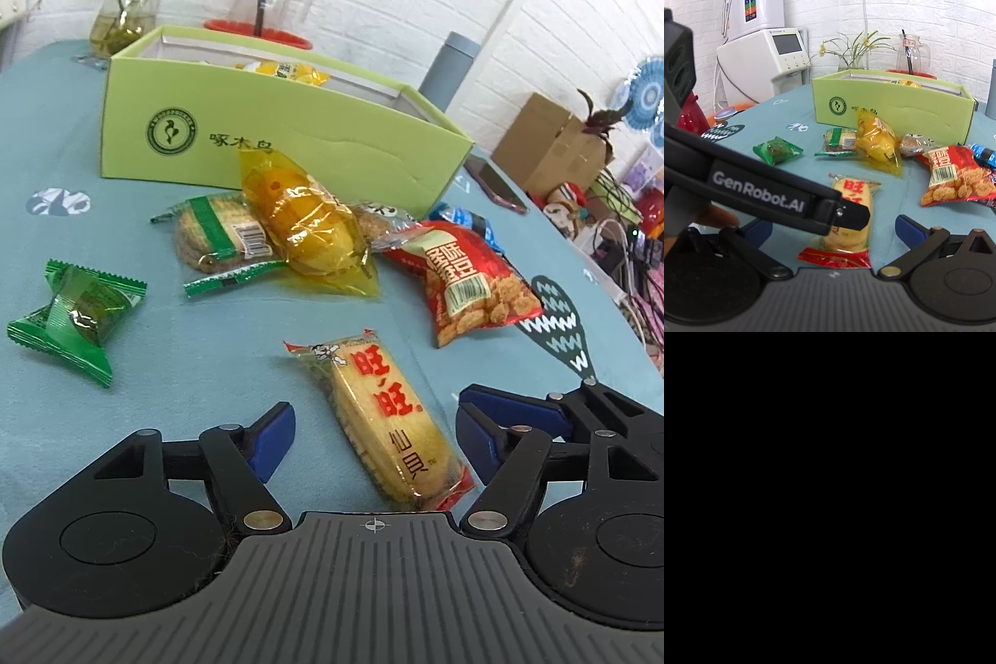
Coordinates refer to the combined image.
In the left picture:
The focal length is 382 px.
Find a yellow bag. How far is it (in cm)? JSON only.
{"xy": [304, 228], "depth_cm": 20.3}
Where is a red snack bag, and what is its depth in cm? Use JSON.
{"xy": [466, 281], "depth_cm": 23.5}
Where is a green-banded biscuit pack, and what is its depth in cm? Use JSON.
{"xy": [216, 230], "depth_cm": 19.2}
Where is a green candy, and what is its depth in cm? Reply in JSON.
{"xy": [73, 317], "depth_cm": 11.3}
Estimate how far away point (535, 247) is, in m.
0.449
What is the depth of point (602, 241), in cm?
77.3
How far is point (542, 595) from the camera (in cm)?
4.1
